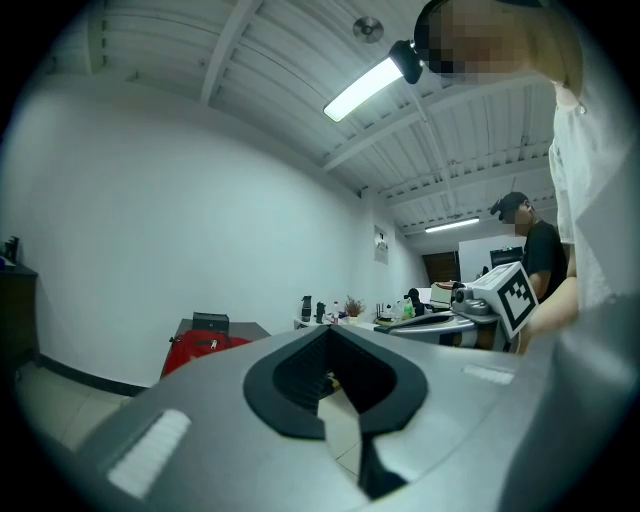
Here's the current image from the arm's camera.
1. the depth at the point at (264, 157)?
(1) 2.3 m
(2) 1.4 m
(2)
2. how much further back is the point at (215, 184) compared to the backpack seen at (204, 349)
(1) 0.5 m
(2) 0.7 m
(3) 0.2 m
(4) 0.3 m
(2)
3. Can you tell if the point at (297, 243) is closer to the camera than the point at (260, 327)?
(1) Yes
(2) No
(2)
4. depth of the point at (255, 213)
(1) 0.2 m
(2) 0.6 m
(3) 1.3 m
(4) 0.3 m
(3)
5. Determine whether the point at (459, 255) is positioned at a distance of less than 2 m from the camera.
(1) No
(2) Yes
(1)
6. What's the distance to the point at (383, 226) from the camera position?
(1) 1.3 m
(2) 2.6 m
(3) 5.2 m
(2)
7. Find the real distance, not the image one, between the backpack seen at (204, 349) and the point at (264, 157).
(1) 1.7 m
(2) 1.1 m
(1)
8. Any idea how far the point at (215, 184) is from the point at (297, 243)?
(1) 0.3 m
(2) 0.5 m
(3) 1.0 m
(3)
